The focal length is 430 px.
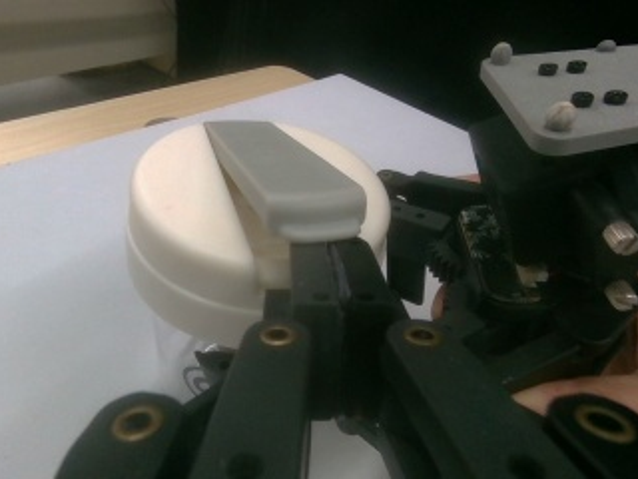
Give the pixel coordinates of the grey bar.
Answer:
(284,180)

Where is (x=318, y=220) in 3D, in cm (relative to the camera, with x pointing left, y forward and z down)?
(0.0, 9.3, -0.4)

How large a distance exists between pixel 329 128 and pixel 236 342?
36.3 centimetres

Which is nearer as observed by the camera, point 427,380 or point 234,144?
point 427,380

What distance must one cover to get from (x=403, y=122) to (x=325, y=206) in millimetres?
414

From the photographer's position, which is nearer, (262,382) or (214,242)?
(262,382)

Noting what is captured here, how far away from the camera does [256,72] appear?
1.863 feet

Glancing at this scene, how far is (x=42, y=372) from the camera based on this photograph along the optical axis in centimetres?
18.5

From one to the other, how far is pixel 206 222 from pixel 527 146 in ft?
0.28

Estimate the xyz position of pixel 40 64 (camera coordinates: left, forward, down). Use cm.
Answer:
(88.0, 129.1, -55.2)

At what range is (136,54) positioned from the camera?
1535 millimetres

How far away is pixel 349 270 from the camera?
0.09 metres

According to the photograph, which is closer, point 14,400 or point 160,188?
point 160,188

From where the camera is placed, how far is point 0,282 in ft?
0.70

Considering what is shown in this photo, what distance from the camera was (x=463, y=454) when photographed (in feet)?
0.17

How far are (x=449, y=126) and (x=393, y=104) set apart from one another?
0.227ft

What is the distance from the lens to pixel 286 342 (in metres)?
0.07

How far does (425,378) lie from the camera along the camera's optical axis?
0.208ft
